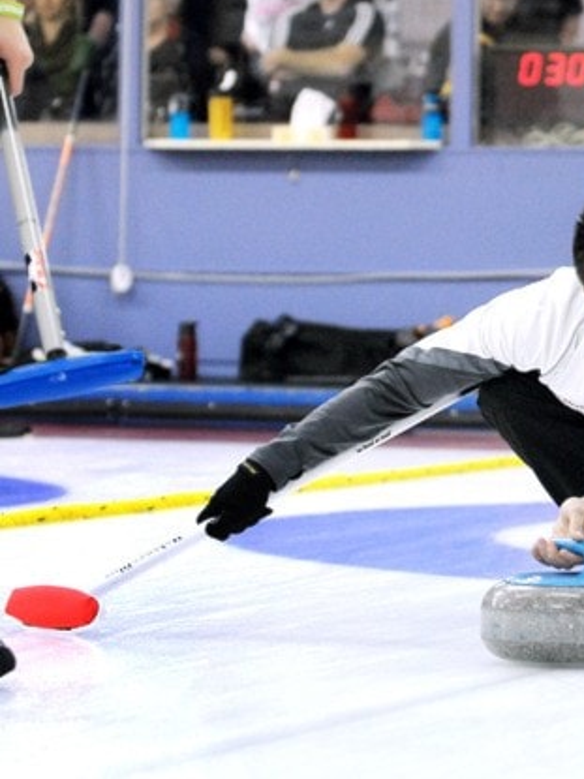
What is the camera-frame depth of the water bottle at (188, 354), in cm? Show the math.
Opposite edges: (187, 320), (186, 382)
Actual size across the view ≈ 26.8 cm
Apparent size = sqrt((187 - 186)^2 + (382 - 320)^2) = 62 px
Focal length ≈ 4520 px
Depth = focal length * actual size / apparent size = 4520 * 26.8 / 62 = 1953.8 cm
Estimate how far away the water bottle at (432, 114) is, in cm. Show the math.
Opposite edges: (435, 93), (431, 141)
Actual size across the view ≈ 21.0 cm
Apparent size = sqrt((435 - 431)^2 + (141 - 93)^2) = 48 px
Depth = focal length * actual size / apparent size = 4520 * 21.0 / 48 = 1977.5 cm
